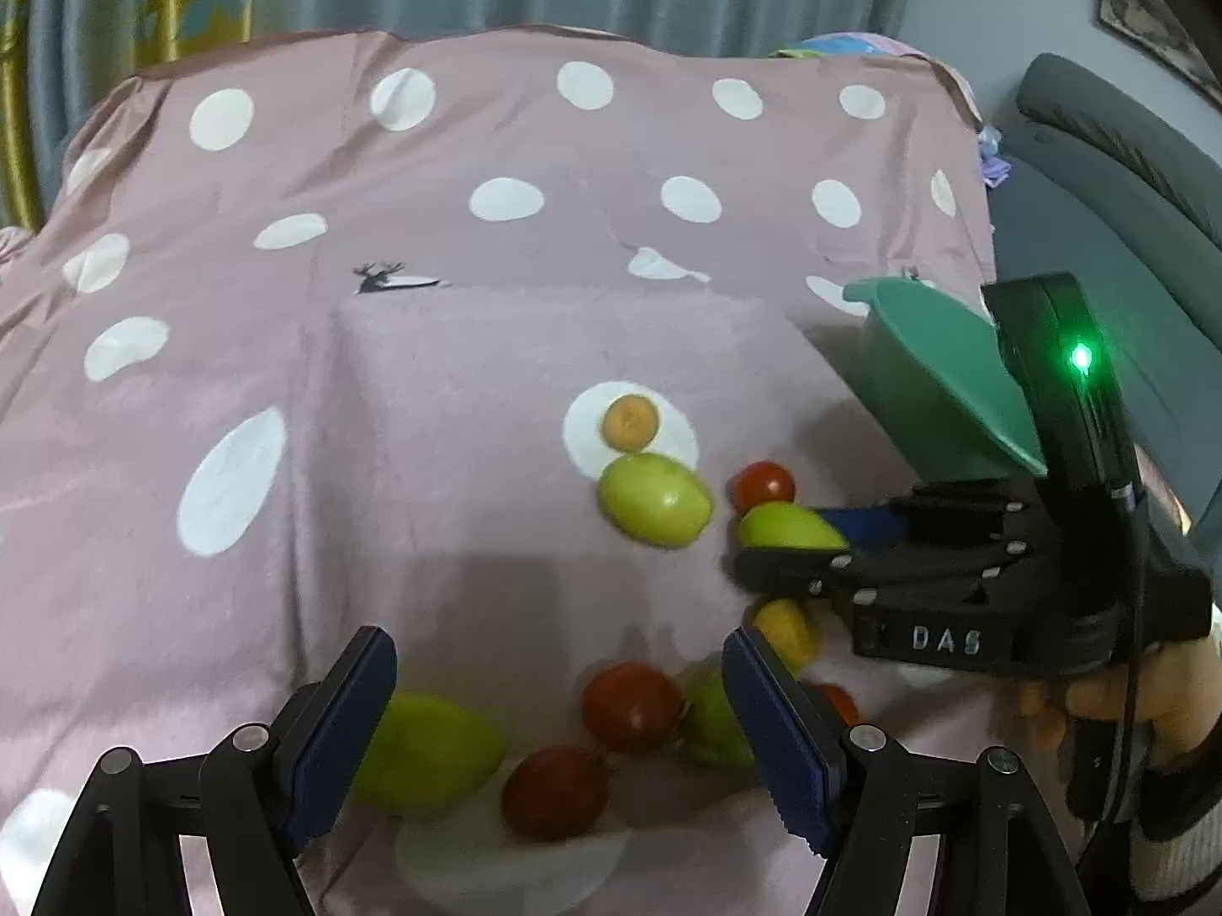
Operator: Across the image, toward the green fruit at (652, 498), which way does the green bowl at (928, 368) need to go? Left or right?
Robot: Left
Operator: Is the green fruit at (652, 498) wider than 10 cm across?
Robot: No
